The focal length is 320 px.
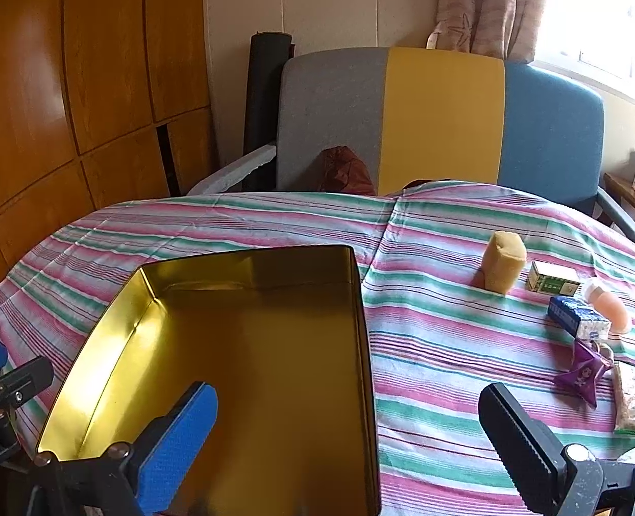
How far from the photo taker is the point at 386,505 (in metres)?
0.159

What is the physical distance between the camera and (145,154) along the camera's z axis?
41.93 inches

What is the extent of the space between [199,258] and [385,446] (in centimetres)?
28.8

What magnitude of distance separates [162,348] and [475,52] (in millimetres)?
1228

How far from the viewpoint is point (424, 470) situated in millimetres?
177

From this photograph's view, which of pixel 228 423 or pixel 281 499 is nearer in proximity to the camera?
pixel 281 499

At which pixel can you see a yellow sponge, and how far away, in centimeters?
[504,261], 30.9 centimeters

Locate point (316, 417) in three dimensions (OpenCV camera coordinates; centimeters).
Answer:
(-0.3, 12.6, 22.8)

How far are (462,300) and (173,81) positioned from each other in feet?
4.514

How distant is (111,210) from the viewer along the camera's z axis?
0.725 metres

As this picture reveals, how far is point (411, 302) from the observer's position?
1.085ft

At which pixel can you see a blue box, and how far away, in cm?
[577,317], 24.1 cm

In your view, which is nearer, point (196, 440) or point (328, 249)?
point (196, 440)

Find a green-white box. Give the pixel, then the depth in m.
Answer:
[553,277], 0.317 m

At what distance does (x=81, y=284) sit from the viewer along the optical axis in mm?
441

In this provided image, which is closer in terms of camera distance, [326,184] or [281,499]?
[281,499]

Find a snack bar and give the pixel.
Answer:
[631,395]

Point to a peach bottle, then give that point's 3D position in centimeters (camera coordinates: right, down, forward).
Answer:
[607, 302], at (36.0, 4.4, 26.5)

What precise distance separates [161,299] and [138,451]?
0.352 m

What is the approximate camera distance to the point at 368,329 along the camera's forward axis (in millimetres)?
310

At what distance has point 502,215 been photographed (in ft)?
1.435

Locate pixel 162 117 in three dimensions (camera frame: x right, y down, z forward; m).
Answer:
(-0.650, -0.596, 1.101)

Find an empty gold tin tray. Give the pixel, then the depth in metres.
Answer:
(360, 341), 0.239 metres
